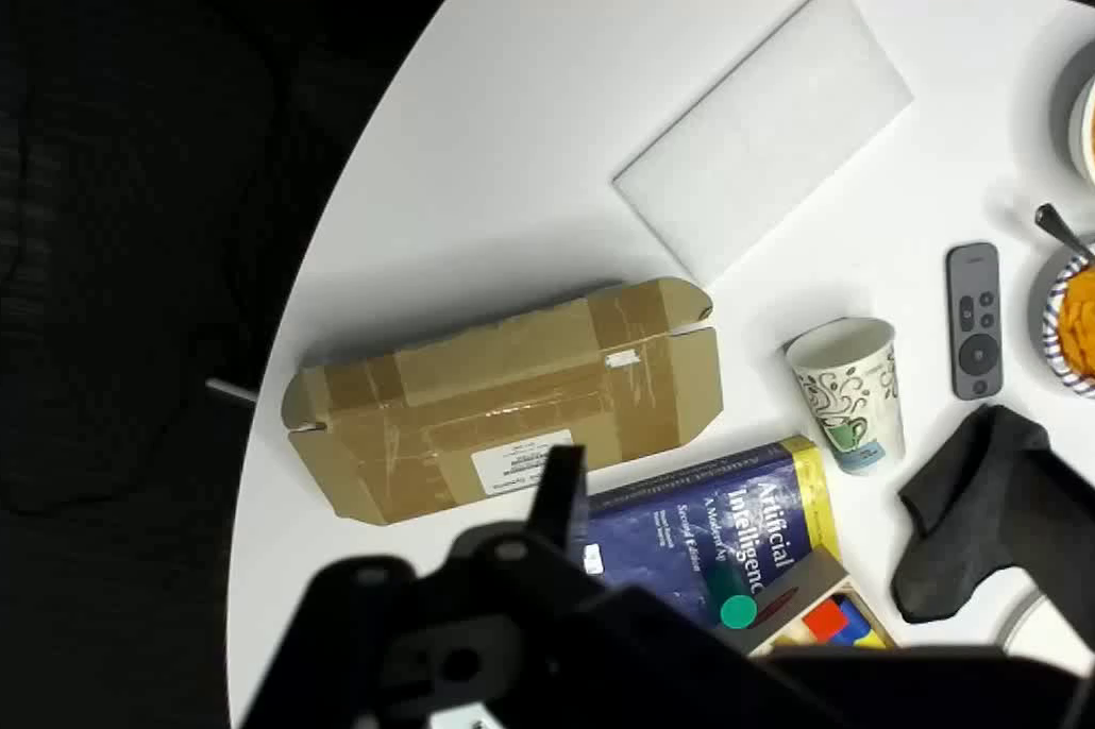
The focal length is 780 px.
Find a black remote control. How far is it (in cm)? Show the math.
Location: (976, 320)
Edge pixels: (970, 243), (977, 400)
Size in pixels = √((977 - 970)² + (400 - 243)²) = 157 px
Actual size ≈ 14.1 cm
Distance from the camera = focal length × actual size / size in pixels = 780 × 14.1 / 157 = 70.1 cm
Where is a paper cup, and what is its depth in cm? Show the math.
Location: (852, 405)
Edge pixels: (830, 322), (886, 464)
Size in pixels = √((886 - 830)² + (464 - 322)²) = 153 px
Actual size ≈ 12.8 cm
Distance from the camera = focal length × actual size / size in pixels = 780 × 12.8 / 153 = 65.3 cm
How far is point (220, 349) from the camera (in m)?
1.495
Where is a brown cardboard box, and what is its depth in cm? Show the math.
Location: (512, 367)
Edge pixels: (301, 458), (717, 348)
Size in pixels = √((717 - 301)² + (458 - 348)²) = 430 px
Actual size ≈ 31.4 cm
Distance from the camera = focal length × actual size / size in pixels = 780 × 31.4 / 430 = 57.0 cm
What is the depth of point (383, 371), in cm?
54.7
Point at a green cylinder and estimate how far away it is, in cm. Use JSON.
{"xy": [737, 611], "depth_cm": 63.9}
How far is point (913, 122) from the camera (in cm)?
64.4
